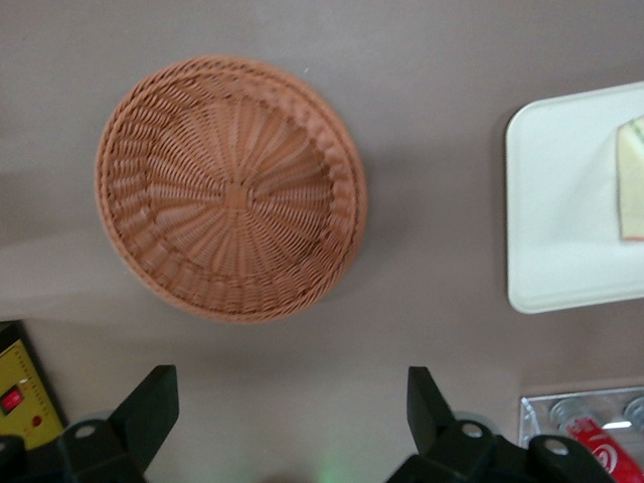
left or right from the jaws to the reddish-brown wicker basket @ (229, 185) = left
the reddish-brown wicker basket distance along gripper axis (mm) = 307
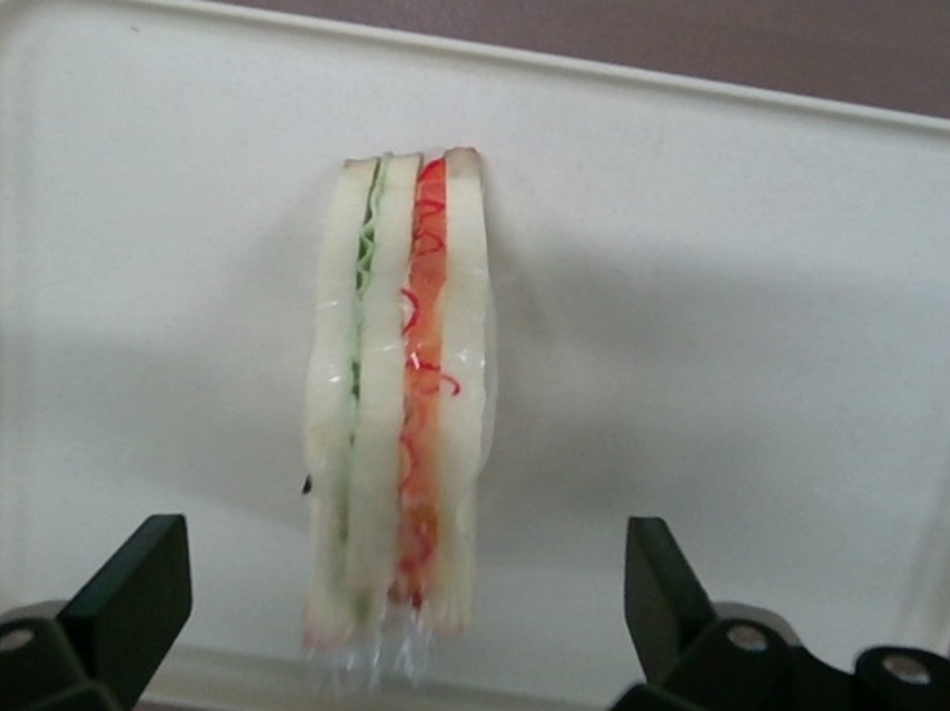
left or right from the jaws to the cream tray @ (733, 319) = right
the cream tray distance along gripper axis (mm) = 104
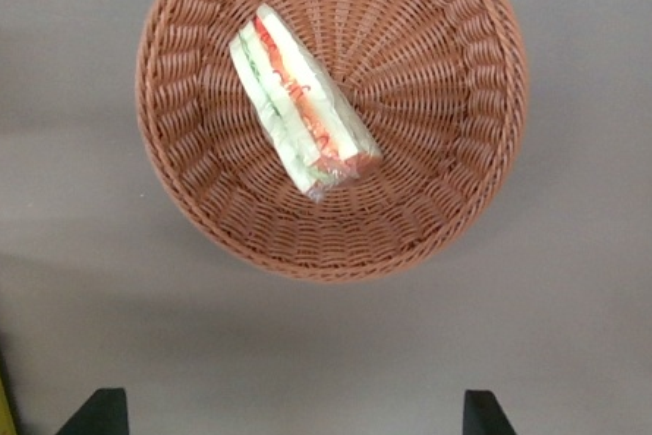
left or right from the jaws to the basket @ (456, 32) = right
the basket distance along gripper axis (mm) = 309
